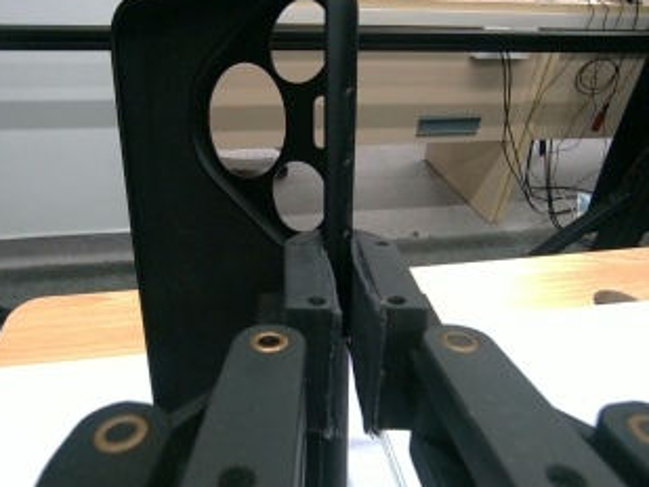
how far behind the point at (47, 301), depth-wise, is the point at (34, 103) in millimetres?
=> That's about 721 millimetres.
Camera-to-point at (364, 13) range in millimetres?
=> About 1161 millimetres.
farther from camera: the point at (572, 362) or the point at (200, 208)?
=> It would be the point at (572, 362).
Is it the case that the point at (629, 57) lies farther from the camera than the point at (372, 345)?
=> Yes.
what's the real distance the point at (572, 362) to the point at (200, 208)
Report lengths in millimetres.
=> That's roughly 333 millimetres.
